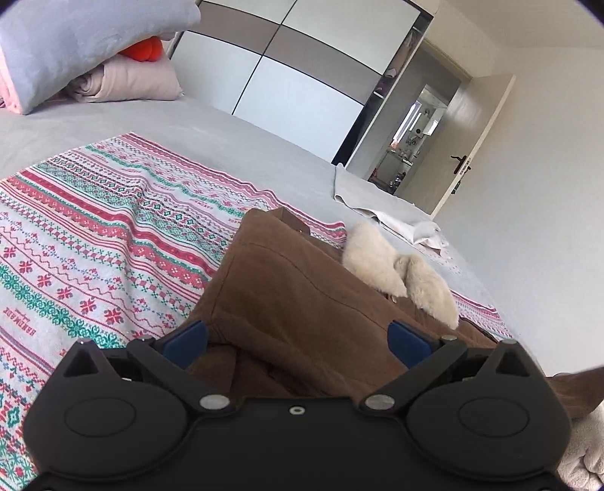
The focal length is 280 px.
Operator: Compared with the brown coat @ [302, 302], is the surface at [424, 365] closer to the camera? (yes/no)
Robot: yes
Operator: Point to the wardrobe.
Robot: [295, 76]
